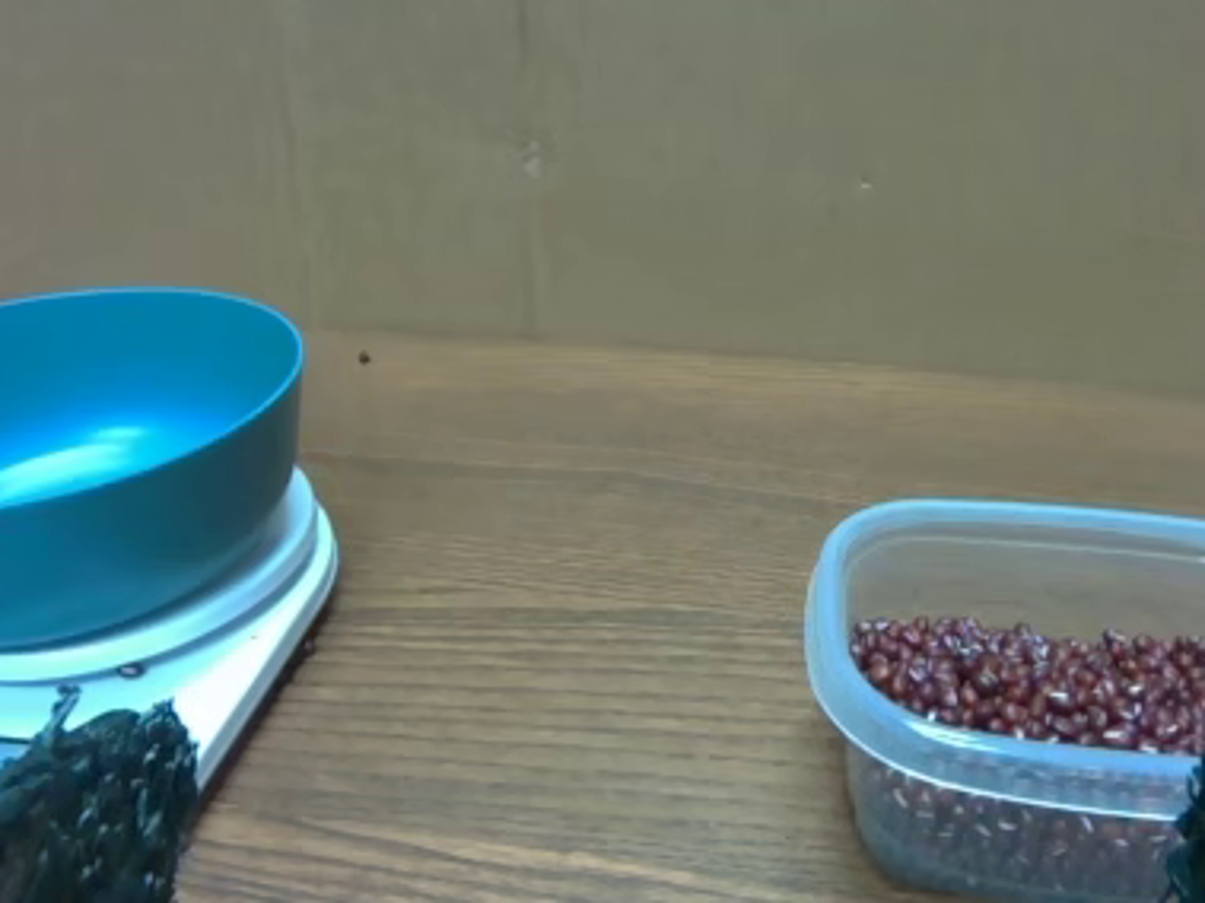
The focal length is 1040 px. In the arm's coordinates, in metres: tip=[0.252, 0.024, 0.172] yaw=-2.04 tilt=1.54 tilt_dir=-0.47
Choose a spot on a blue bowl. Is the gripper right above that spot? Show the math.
Blue bowl: at (14, 472)
Spot straight below the gripper: below the image
Offset right in the image ≈ -0.262 m
Offset up in the image ≈ 0.266 m
Image right, in the arm's axes = (cos(yaw), sin(yaw)) = (cos(-2.04), sin(-2.04)) = (-0.452, -0.892)
Image up, in the arm's axes = (-sin(yaw), cos(yaw)) = (0.892, -0.452)
Move = offset right × image right + offset up × image up = -0.262 × (-0.452, -0.892) + 0.266 × (0.892, -0.452) = (0.356, 0.113) m
New position = tip + move = (0.252, 0.024) + (0.356, 0.113) = (0.608, 0.137) m
Length of the move = √(0.356² + 0.113²) = 0.374 m
Lined up (within 0.02 m)? 0.374 ≥ 0.02, so no
